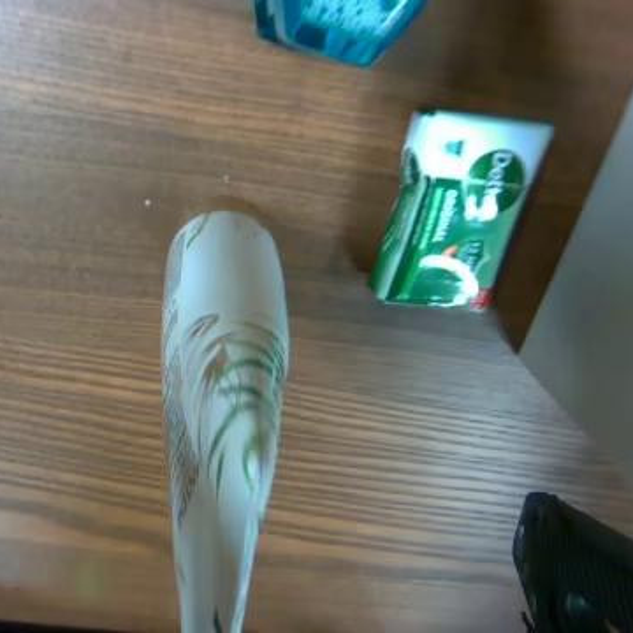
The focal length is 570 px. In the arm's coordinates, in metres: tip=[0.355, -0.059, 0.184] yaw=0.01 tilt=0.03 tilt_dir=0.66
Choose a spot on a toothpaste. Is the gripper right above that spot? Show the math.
Toothpaste: at (222, 298)
Spot straight below the gripper: (238, 446)
Gap right in the image ≈ -0.004 m
Gap up in the image ≈ 0.012 m
Image right, in the arm's axes = (cos(yaw), sin(yaw)) = (cos(0.01), sin(0.01)) = (1.000, 0.010)
Image up, in the arm's axes = (-sin(yaw), cos(yaw)) = (-0.010, 1.000)
Move = gap right * image right + gap up * image up = -0.004 * (1.000, 0.010) + 0.012 * (-0.010, 1.000) = (-0.004, 0.012) m
Target = tip + move = (0.355, -0.059) + (-0.004, 0.012) = (0.351, -0.047) m
Length of the move = sqrt((-0.004)^2 + 0.012^2) = 0.013 m
Lined up (within 0.02 m)? 0.013 < 0.02, so yes
